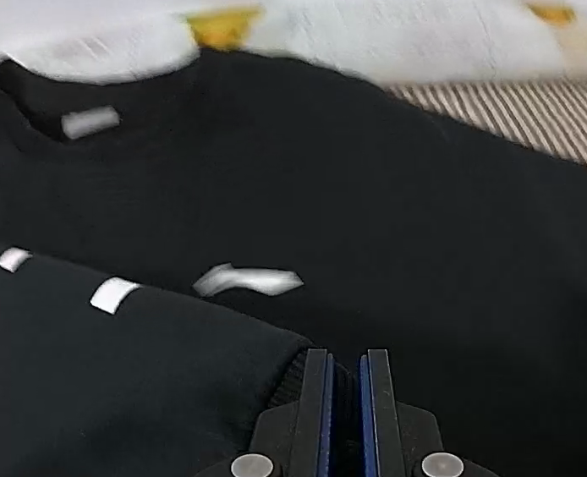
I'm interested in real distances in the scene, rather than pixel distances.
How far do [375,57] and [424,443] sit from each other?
0.30 m

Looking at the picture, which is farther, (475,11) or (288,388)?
(475,11)

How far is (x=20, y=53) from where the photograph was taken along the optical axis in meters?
0.35

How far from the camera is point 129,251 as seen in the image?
22.7 cm

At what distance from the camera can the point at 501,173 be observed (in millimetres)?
233

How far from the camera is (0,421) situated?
0.463 feet

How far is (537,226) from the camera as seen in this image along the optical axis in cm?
20.9

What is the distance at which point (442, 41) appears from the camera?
1.107ft

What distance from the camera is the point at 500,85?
13.36 inches

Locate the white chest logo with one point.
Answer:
[252, 280]

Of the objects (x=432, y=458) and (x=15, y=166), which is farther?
(x=15, y=166)

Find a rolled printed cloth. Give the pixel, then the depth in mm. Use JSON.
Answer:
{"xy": [421, 20], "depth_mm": 336}

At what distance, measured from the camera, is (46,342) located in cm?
15.5

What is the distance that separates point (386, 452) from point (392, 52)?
308 mm

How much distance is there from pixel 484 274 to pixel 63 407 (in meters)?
0.15

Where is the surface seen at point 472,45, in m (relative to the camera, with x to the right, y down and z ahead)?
(0.124, -0.137, 0.338)

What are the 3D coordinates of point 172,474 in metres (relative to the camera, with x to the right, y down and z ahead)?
(-0.032, 0.060, 0.124)

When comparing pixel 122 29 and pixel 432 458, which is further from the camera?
pixel 122 29

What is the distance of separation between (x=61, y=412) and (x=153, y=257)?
0.308 ft
